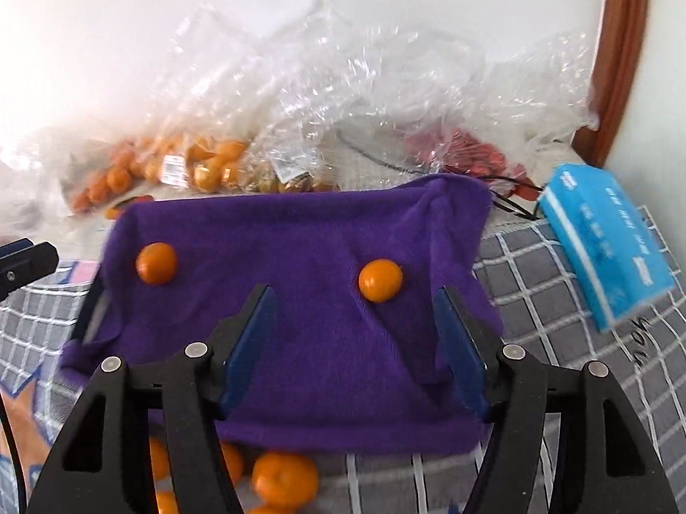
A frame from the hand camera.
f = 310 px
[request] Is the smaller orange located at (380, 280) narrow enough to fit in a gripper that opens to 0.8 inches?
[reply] no
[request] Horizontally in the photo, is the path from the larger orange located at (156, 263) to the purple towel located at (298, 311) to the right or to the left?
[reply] right
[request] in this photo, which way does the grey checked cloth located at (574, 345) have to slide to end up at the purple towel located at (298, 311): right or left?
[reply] left
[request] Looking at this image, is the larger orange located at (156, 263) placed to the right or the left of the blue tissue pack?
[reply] left
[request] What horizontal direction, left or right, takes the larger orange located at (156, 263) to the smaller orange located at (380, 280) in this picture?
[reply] right
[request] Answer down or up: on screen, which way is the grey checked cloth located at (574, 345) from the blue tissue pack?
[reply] down
